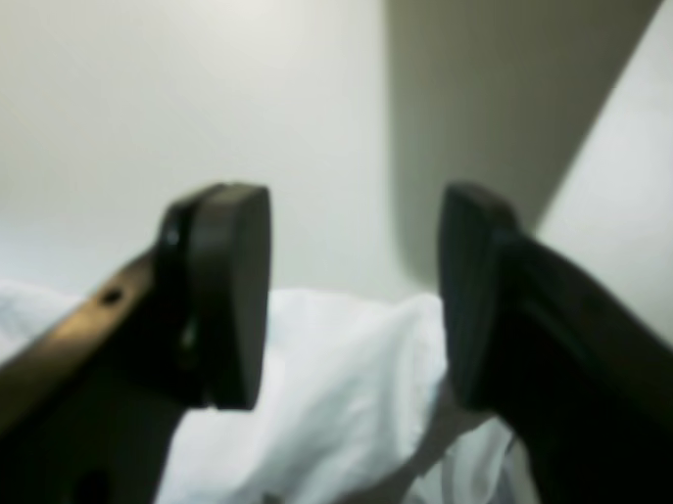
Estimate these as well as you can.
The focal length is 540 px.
Please tell me the depth of the bare table at (113, 97) as seen from the camera. [mm] Digits only.
=> 425
camera to the spot at pixel (254, 127) distance pls
[mm] Digits only.
=> 367
Measure the spot at pixel (91, 62) to the bare table at (113, 97), straight line. [mm] Digits only.
=> 52
Estimate how far from the lens the spot at pixel (371, 80) is. [mm] Digits only.
=> 349
Am I right that the spot at pixel (448, 138) is closer to the camera than the spot at pixel (91, 62), or not?
=> Yes.
Tell me the distance from the camera to the spot at pixel (621, 220). [mm] Digits only.
=> 267
In this image, which is closer: the spot at pixel (544, 215) or the spot at pixel (221, 379)?
=> spot at pixel (221, 379)
